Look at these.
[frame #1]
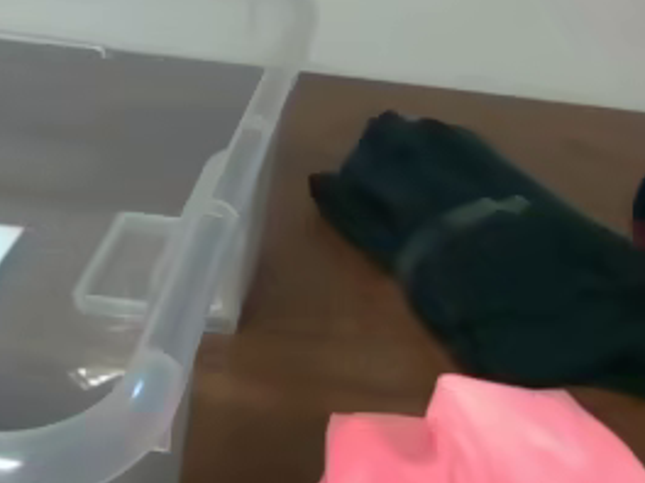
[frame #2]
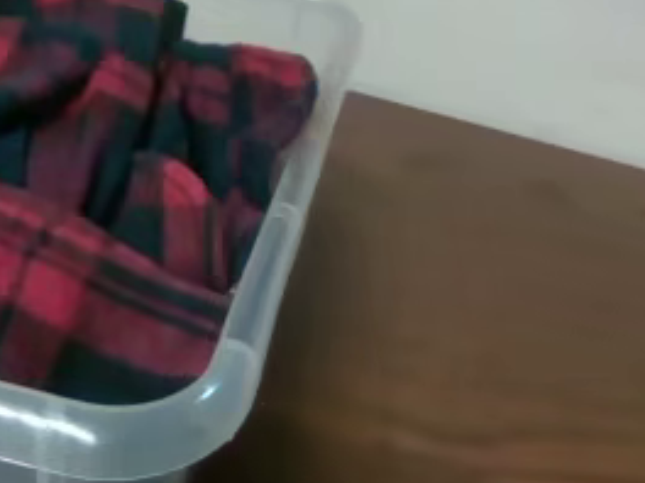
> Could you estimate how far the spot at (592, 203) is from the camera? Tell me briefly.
0.549 metres, roughly.
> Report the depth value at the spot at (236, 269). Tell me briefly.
That's 0.230 metres.
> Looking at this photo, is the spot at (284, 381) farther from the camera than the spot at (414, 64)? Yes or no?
no
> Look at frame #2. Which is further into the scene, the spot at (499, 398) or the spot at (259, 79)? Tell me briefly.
The spot at (499, 398) is more distant.
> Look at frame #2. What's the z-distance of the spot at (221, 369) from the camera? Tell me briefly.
Roughly 0.159 metres.
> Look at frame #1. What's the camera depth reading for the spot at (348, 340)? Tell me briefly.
0.364 metres.
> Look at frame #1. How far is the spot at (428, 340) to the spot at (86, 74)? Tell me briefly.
About 0.203 metres, straight-line.
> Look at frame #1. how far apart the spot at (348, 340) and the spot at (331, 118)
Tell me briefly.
roughly 0.227 metres
